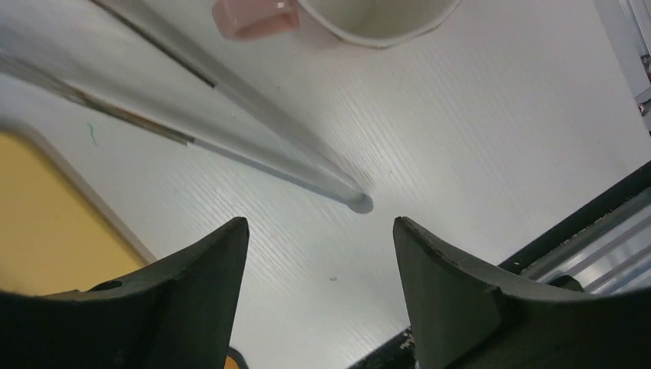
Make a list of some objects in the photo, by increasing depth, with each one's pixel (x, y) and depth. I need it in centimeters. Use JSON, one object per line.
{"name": "yellow tray", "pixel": [53, 239], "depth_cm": 26.7}
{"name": "metal tongs", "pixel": [328, 181], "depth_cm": 27.4}

